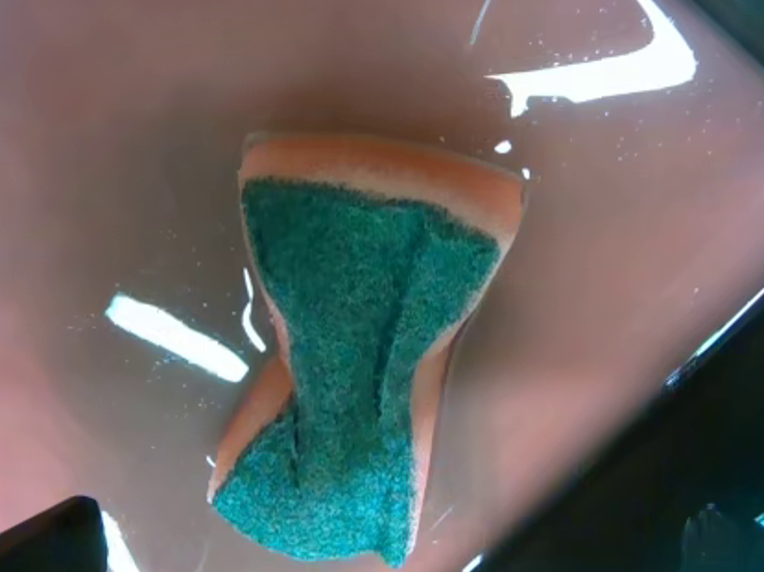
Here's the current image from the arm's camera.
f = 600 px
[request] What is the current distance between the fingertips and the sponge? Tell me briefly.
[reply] Close to 5.2 cm.
